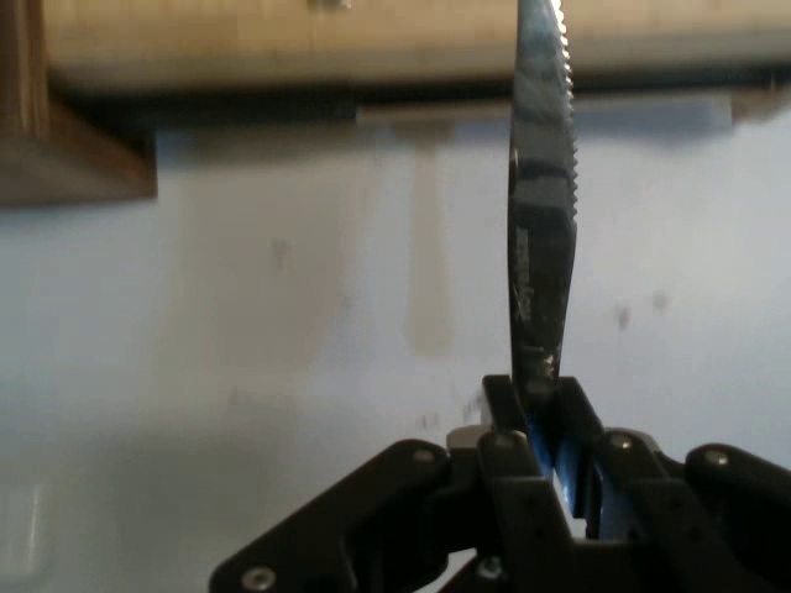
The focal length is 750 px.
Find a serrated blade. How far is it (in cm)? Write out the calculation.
Position in the image: (541, 227)
Edge pixels: (508, 205), (574, 205)
Size in the image = 574 - 508 = 66 px
Physical size ≈ 1.4 cm
Depth = focal length * physical size / size in the image = 750 * 1.4 / 66 = 15.9 cm
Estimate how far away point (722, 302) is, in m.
0.379
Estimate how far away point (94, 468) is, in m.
0.365
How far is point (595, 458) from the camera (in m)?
0.136
